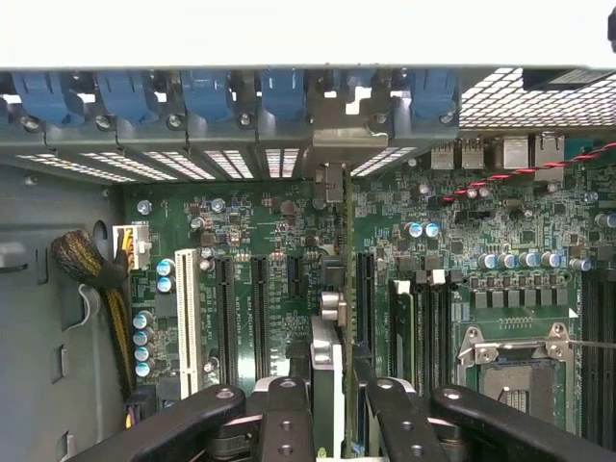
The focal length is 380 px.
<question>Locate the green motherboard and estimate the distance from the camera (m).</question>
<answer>[538, 221], 0.233 m</answer>
